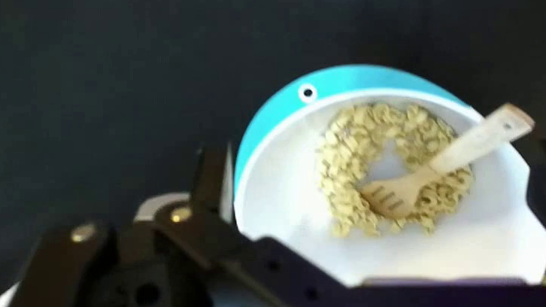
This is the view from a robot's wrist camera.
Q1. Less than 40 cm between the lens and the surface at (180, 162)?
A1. no

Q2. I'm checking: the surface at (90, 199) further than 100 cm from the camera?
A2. no

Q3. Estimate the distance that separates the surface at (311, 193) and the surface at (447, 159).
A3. around 19.4 cm

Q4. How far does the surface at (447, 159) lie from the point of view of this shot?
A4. around 50.3 cm

